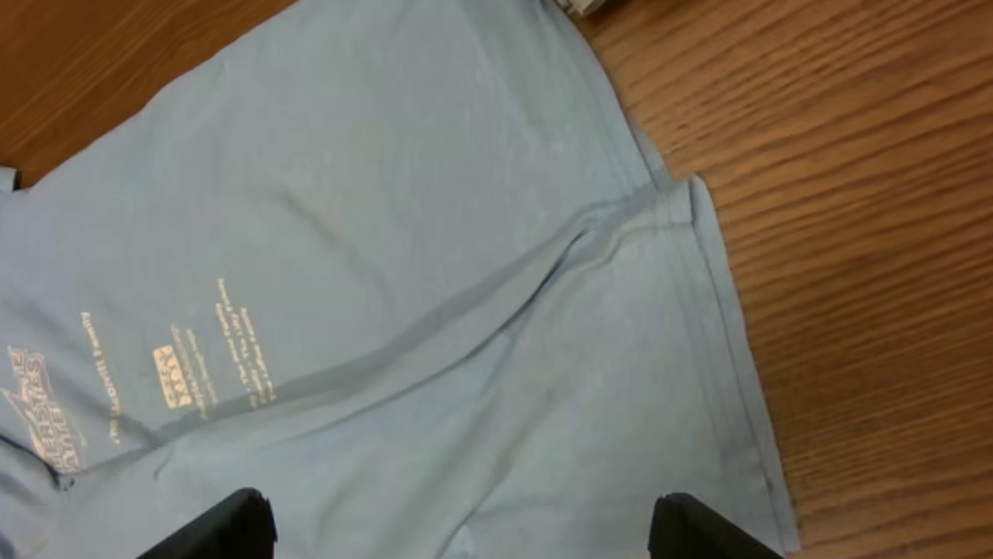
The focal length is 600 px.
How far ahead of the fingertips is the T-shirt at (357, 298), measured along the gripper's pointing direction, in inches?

9.4 in

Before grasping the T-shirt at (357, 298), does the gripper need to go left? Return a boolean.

true

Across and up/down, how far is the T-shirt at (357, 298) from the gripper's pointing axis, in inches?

left by 2.4 in / down by 2.6 in

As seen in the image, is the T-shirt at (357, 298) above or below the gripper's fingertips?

above

